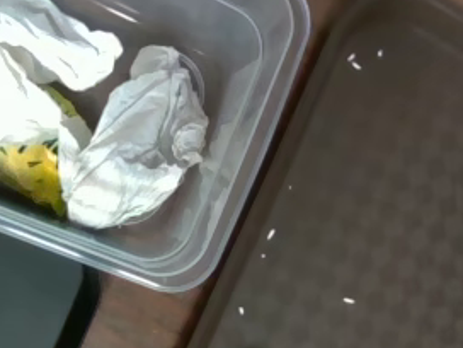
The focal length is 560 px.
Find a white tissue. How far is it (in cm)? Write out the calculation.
Pixel: (121, 173)
Edge pixels: (69, 215), (190, 86)
Size in pixels = √((190 - 69)² + (215 - 86)²) = 177 px
Physical size ≈ 9.0 cm
Distance from the camera = focal length × physical size / size in pixels = 560 × 9.0 / 177 = 28.5 cm
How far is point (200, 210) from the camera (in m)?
0.230
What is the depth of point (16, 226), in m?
0.206
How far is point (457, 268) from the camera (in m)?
0.336
